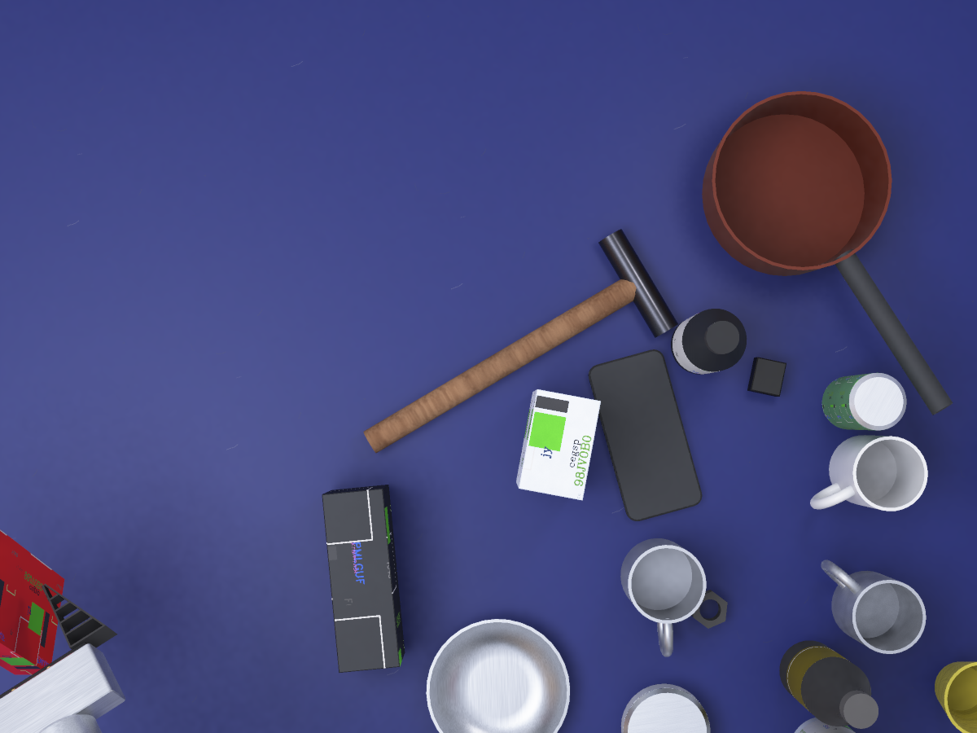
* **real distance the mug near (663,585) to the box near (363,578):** 0.31 metres
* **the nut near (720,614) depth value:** 1.66 metres
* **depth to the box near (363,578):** 1.58 metres
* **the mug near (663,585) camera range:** 1.67 metres
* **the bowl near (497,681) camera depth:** 1.67 metres
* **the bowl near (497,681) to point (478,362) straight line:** 0.32 metres
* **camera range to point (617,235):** 1.66 metres
